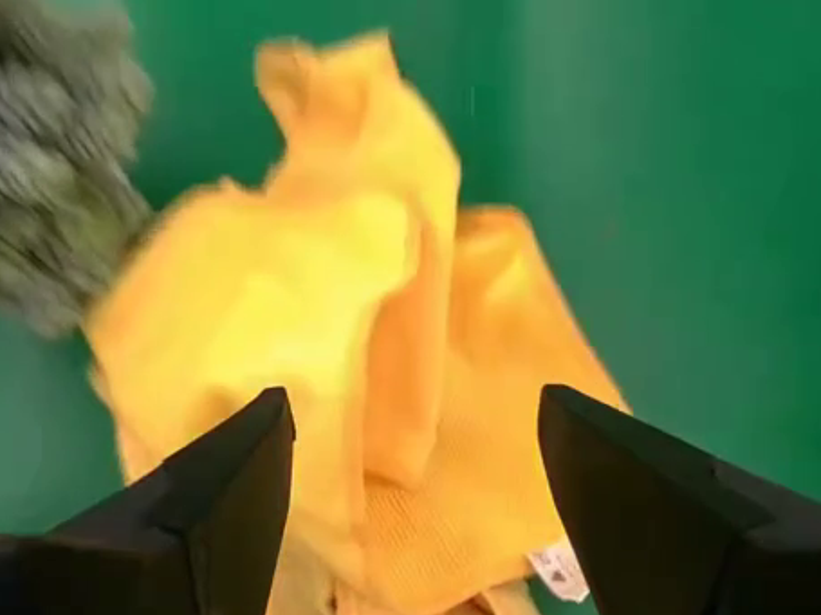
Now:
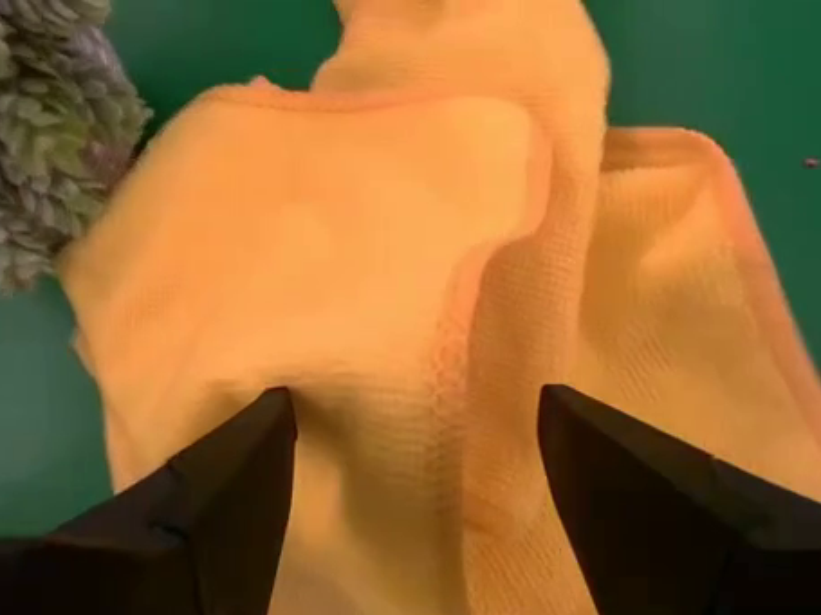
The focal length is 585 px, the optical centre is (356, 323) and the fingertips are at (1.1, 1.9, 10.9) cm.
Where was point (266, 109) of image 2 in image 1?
[233, 208]
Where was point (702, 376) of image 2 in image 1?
[530, 374]
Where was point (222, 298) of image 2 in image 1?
[203, 331]
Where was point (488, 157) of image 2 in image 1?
[375, 230]
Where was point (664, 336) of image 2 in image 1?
[502, 348]
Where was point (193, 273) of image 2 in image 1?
[182, 316]
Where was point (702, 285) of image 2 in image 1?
[522, 314]
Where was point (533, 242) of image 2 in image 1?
[411, 290]
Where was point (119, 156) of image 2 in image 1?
[129, 237]
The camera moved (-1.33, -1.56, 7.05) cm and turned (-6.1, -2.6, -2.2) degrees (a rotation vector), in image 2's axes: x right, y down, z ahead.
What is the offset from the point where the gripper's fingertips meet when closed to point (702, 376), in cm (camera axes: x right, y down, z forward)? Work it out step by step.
Same point in image 1: (530, 374)
Lens distortion: small
With the camera's turn undone = (530, 374) rotated by (6.1, 2.6, 2.2) degrees = (558, 319)
Parallax in x = 558 - 702 = -144 px
Pixels from centre = 558 - 356 = 202 px
Depth = (focal length * move right - pixels from centre * move ahead) / parallax = (585 * (-1.33) - 202 * 7.05) / (-144) = (-778.05 - 1424.1) / (-144) = -2202.15 / (-144) = 15.3 cm
Right of the camera = (x - centre x) * depth / focal length = (702 - 356) * 15.3 / 585 = 9.0 cm
Down from the camera = (y - centre y) * depth / focal length = (376 - 323) * 15.3 / 585 = 1.4 cm
Offset = (right, down, depth) - fingertips = (9.0, 1.4, 15.3) - (1.1, 1.9, 10.9) = (7.9, -0.5, 4.4) cm
Between the fingers? no
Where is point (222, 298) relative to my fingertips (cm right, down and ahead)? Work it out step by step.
Same point in image 1: (203, 331)
Lens distortion: small
With the camera's turn undone = (203, 331) rotated by (6.1, 2.6, 2.2) degrees = (231, 263)
Parallax in y = 263 - 298 = -35 px
Pixels from centre = 263 - 323 = -60 px
Depth = (focal length * move down - pixels from centre * move ahead) / parallax = (585 * (-1.56) - (-60) * 7.05) / (-35) = (-912.6 - (-423)) / (-35) = -489.6 / (-35) = 14.0 cm
Right of the camera = (x - centre x) * depth / focal length = (222 - 356) * 14.0 / 585 = -3.2 cm
Down from the camera = (y - centre y) * depth / focal length = (298 - 323) * 14.0 / 585 = -0.6 cm
Offset = (right, down, depth) - fingertips = (-3.2, -0.6, 14.0) - (1.1, 1.9, 10.9) = (-4.3, -2.5, 3.1) cm
Between the fingers? no
